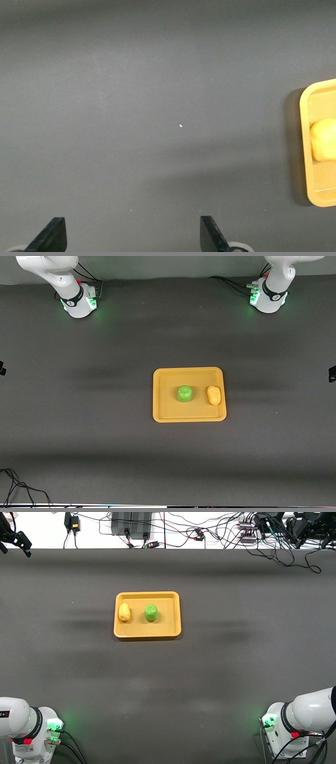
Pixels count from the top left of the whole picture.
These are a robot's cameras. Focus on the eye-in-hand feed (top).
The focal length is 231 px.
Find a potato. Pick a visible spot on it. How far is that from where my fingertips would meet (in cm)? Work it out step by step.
Where the fingertips would meet: pixel (133, 231), depth ≈ 16.4 cm
Potato: pixel (324, 138), depth ≈ 44.3 cm
Ahead = object depth - fingertip depth = 44.3 - 16.4 = 27.9 cm
Right of the fingertips ≈ 35.4 cm
Down from the fingertips ≈ -7.5 cm
Straight-line distance = √(ahead² + right² + down²) = √(27.9² + 35.4² + (-7.5)²) = 45.7 cm
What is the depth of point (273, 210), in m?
0.522
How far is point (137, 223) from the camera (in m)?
0.541
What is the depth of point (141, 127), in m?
0.499
